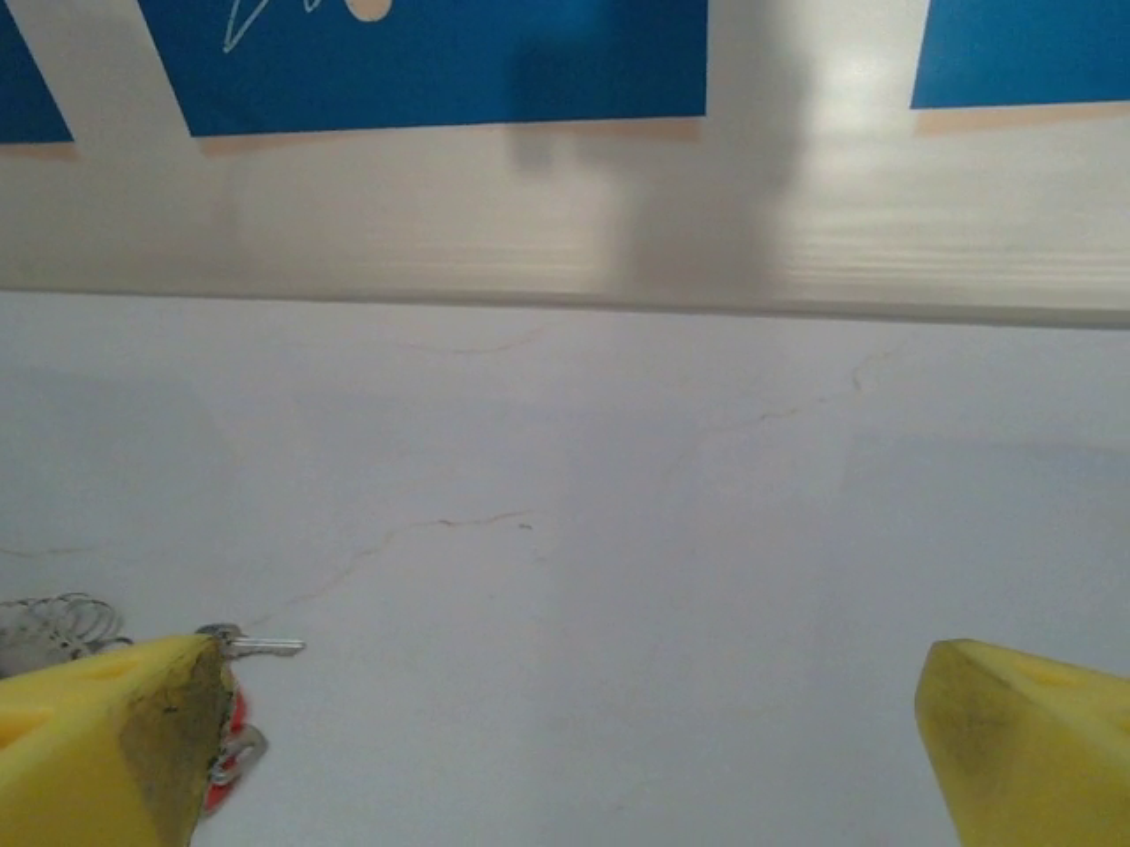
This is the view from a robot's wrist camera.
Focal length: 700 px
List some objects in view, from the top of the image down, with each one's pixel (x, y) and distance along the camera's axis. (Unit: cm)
- blue paper: [975, 53], 39.9 cm
- blue paper: [233, 66], 51.9 cm
- metal wire coil: [82, 618], 32.3 cm

